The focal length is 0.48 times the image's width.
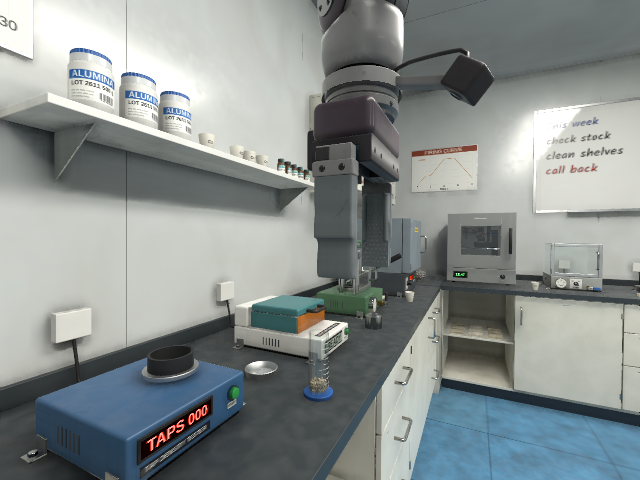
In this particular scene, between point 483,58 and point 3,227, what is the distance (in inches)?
123.86

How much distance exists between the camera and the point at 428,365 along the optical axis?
2002 millimetres

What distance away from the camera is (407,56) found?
2.574 metres

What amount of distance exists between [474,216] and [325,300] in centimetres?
166.2

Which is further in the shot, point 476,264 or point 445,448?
point 476,264

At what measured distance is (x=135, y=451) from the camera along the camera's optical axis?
46.4 cm

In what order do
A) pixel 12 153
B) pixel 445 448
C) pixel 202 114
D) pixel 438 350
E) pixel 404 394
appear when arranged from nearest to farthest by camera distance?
1. pixel 12 153
2. pixel 202 114
3. pixel 404 394
4. pixel 445 448
5. pixel 438 350

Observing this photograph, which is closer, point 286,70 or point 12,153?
point 12,153

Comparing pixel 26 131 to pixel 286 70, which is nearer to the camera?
pixel 26 131

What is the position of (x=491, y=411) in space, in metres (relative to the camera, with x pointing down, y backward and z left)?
(1.214, -2.237, -1.214)

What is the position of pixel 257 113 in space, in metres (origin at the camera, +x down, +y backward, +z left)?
(-0.598, -1.495, 0.296)

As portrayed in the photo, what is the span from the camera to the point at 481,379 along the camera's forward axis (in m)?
2.473

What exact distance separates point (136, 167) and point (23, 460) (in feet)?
2.408

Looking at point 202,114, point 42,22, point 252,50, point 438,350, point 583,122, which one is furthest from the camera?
point 583,122

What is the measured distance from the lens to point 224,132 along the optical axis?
1.299 meters

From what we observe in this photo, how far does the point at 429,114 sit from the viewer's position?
3.190m

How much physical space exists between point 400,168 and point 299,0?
188.2cm

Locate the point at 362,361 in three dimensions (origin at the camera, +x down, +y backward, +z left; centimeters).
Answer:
(37.2, -96.7, -13.0)

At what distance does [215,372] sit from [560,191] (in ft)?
10.332

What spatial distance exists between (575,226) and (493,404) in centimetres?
163.8

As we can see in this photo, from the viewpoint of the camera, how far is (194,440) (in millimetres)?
563

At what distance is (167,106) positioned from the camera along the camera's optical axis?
34.82 inches

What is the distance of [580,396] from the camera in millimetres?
2137
